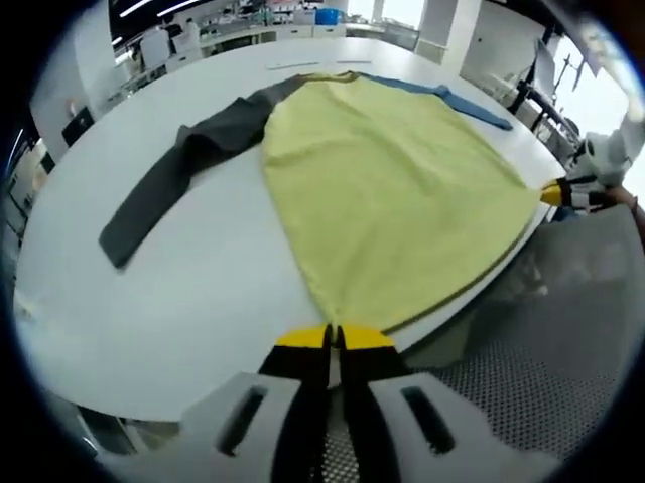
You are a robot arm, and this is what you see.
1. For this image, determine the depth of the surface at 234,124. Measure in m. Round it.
Seen from the camera, the surface at 234,124 lies at a depth of 0.24 m.
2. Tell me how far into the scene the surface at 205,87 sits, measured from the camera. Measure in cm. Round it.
The estimated depth of the surface at 205,87 from the camera is 35 cm.
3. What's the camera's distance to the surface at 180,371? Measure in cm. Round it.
Along the camera's viewing axis, the surface at 180,371 is 10 cm out.
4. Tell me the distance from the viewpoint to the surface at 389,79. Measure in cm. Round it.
The surface at 389,79 lies at roughly 37 cm from the camera.
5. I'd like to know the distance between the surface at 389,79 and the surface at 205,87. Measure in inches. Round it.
distance from the surface at 389,79 to the surface at 205,87 is roughly 17 in
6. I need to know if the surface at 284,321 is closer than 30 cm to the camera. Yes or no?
Yes.
